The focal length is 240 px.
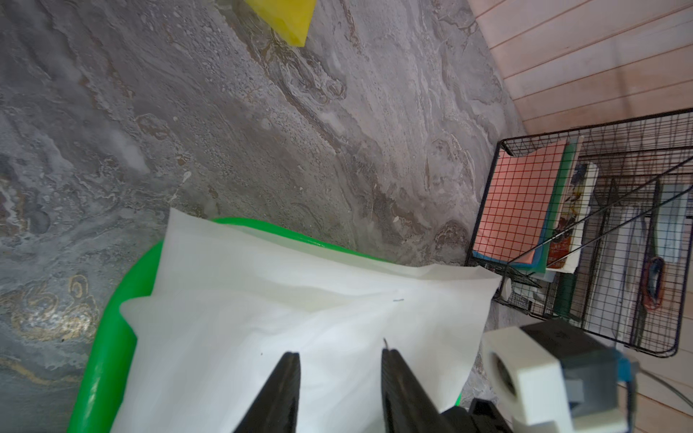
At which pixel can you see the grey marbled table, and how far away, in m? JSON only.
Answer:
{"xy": [225, 131], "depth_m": 0.222}

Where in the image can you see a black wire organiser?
[585,232]

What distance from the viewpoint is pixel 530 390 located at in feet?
0.362

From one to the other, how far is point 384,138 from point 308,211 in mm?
145

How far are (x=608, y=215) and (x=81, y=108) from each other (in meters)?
0.751

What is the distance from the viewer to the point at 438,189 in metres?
0.404

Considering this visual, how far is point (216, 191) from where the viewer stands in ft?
0.731

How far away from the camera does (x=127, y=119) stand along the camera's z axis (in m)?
0.185

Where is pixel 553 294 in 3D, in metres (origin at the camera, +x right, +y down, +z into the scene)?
(0.441, 0.147, 0.505)

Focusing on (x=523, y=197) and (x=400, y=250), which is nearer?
(x=400, y=250)

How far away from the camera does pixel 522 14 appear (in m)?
0.425

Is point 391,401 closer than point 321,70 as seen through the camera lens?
Yes

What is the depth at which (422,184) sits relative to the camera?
14.94 inches

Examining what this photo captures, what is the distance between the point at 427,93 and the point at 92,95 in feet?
1.231

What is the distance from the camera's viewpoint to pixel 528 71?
501 millimetres

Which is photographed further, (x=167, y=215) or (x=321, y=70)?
(x=321, y=70)

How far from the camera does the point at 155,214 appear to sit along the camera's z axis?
0.199m

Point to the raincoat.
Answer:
[262, 300]

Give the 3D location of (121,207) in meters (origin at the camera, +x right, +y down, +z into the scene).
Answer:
(-0.170, -0.009, 0.187)
